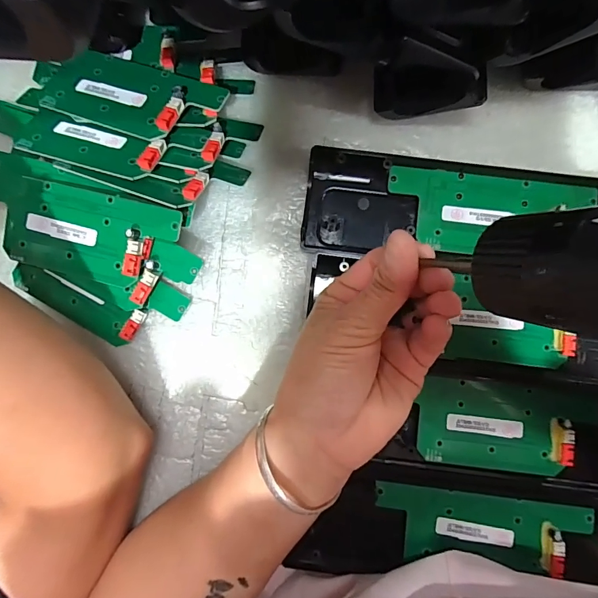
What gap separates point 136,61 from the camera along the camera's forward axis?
26.4cm

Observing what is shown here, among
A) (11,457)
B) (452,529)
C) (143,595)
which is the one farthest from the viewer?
(452,529)

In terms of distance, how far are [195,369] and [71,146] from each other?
0.16m

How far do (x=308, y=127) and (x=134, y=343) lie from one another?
0.20 m

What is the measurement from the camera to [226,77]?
27.8 centimetres

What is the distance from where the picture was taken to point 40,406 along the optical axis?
0.19 metres

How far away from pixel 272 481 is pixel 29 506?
0.13m

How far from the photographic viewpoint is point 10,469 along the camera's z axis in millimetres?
196

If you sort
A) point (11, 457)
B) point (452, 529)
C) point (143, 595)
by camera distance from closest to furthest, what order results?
point (11, 457) < point (143, 595) < point (452, 529)

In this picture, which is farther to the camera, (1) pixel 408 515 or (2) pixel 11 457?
(1) pixel 408 515

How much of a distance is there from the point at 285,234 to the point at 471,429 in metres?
0.18

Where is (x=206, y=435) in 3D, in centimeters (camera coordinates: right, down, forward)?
(-6.3, 9.3, 27.0)

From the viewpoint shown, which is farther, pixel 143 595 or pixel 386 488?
pixel 386 488

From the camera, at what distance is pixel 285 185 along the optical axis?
27.5cm

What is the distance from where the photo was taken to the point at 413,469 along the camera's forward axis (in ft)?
0.87

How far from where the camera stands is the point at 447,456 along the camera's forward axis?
254 mm

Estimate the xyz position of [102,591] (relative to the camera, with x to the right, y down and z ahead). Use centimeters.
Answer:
(-11.4, 17.0, 23.3)

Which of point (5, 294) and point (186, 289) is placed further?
point (186, 289)

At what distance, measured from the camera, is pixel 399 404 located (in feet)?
0.65

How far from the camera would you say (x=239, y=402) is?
270 millimetres

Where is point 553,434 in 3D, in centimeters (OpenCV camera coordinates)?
(16.4, 8.8, 25.5)

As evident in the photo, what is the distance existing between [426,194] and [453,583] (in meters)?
0.23

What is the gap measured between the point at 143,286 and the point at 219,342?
2.47 inches
